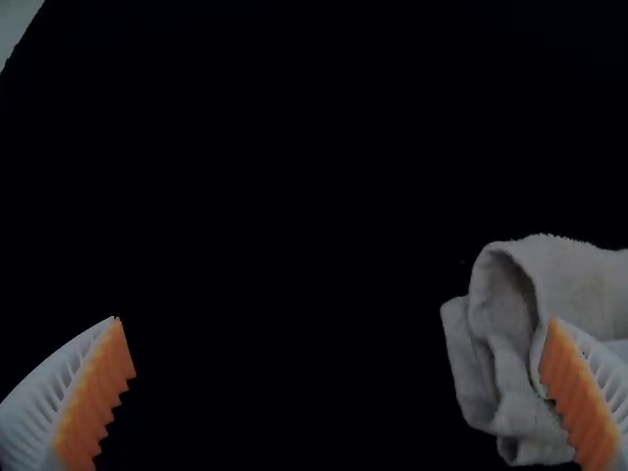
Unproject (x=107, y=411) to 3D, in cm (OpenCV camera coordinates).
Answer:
(-5.1, 3.6, 10.1)

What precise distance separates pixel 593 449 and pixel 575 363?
2.1 centimetres

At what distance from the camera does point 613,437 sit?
8.3 cm

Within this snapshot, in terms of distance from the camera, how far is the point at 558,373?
113 mm

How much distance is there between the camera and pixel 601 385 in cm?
9.6

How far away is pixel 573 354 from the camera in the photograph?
0.105m

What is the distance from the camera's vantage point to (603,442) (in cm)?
8.5

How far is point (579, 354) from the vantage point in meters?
0.105

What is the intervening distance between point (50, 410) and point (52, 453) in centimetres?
1.1

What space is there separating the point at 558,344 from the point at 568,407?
1.6cm

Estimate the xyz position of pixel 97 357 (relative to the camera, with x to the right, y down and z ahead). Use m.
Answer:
(-0.051, 0.023, 0.099)

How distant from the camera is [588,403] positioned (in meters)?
0.095

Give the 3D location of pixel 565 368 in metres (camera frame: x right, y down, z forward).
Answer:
(0.050, 0.028, 0.109)

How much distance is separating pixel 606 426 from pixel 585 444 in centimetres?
1.1

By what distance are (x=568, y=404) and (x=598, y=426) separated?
1.7cm

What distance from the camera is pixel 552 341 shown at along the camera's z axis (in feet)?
0.387

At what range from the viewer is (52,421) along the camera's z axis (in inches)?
3.20

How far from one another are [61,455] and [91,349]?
2.9 centimetres
